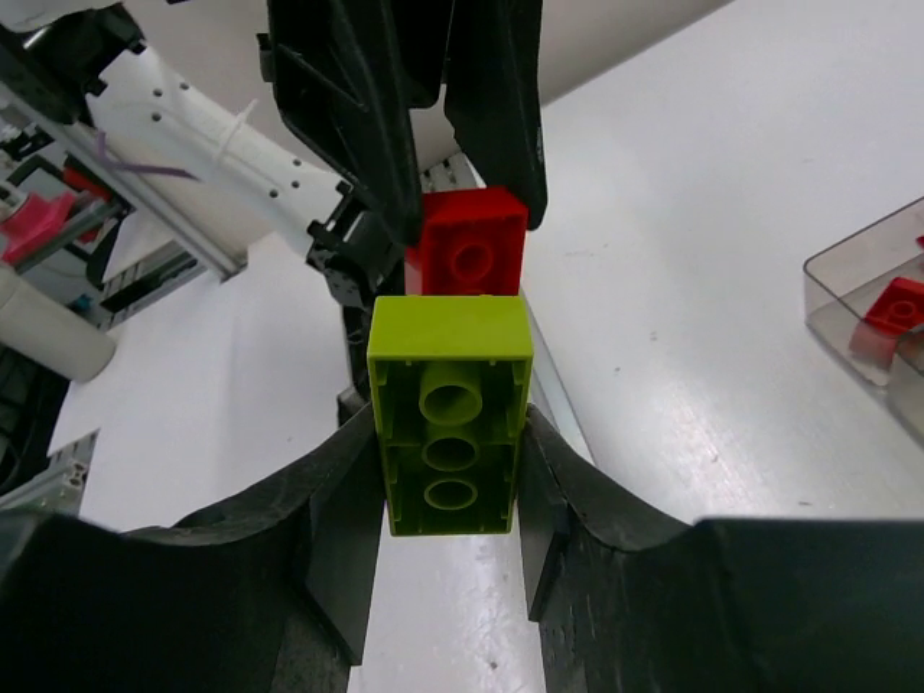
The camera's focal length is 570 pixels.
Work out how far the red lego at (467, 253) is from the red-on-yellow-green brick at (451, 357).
62 mm
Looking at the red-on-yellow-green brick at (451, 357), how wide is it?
31 mm
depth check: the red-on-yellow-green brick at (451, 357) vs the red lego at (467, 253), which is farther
the red lego
